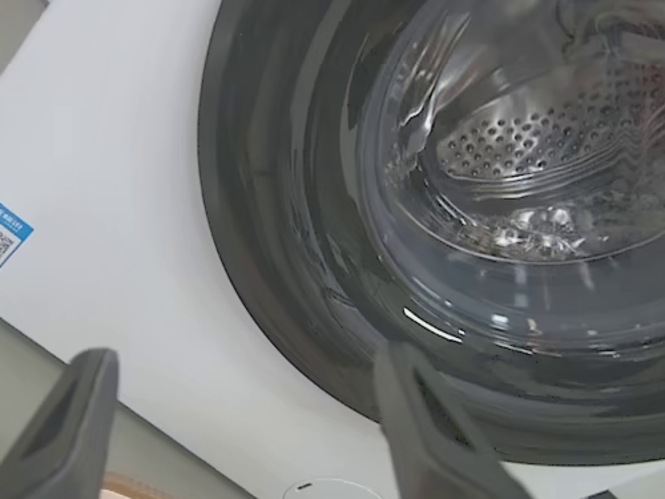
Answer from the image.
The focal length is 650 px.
Query: I want to know how far the spot at [398, 93] is from the camera. Report lengths in cm.
Result: 39.3 cm
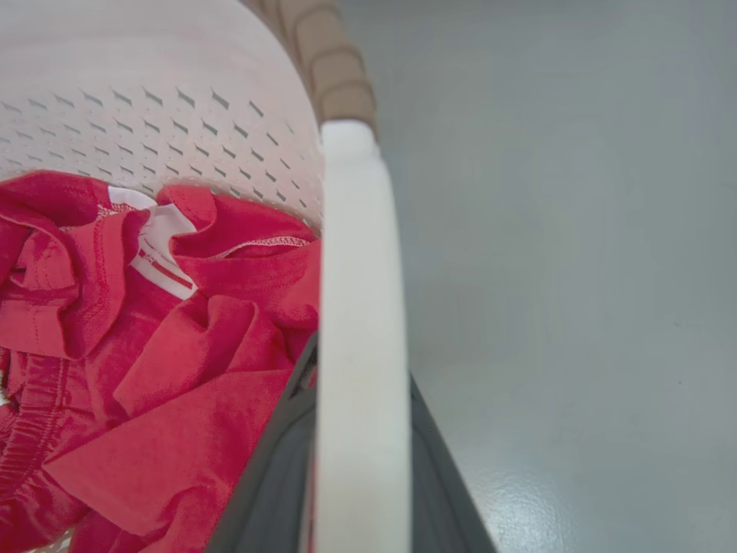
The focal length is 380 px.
Query: I want to know how far the spot at [621, 271] is from the camera. Report lengths in cm.
Result: 16.2 cm
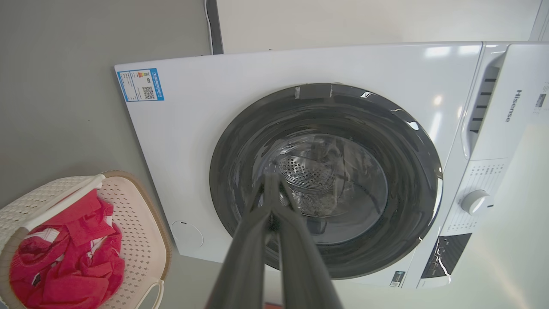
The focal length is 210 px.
Query: I want to know how far the spot at [78, 19] is from the camera. Report lengths in cm.
Result: 37.4 cm
